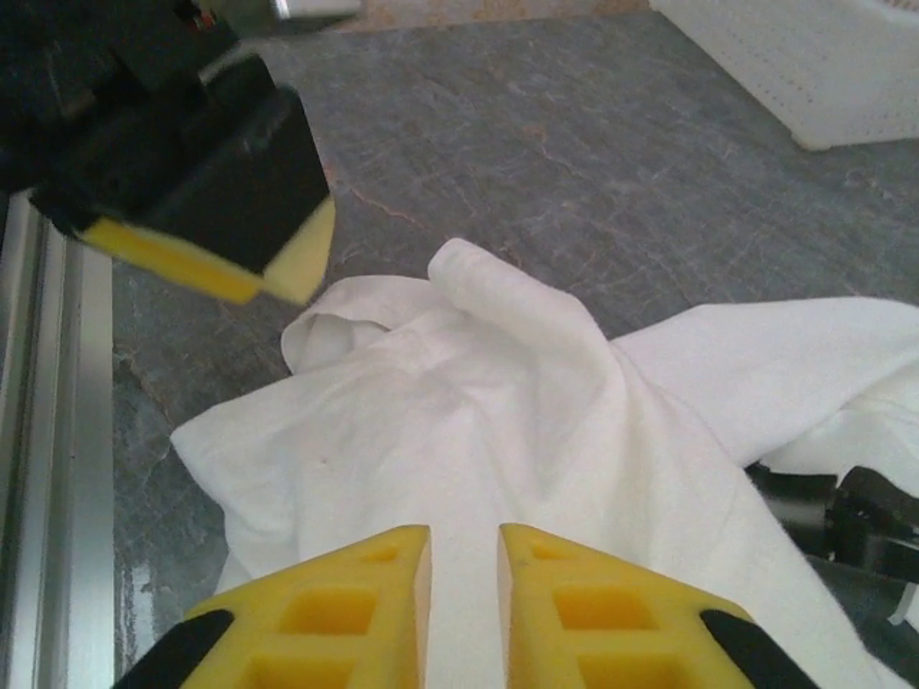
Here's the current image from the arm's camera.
forward gap from the jaw tips along the approach axis to the basket at (830, 65) (m) = 0.331
the cloth at (464, 402) depth from viewpoint (m) = 0.200
lateral correction for the basket at (830, 65) = right
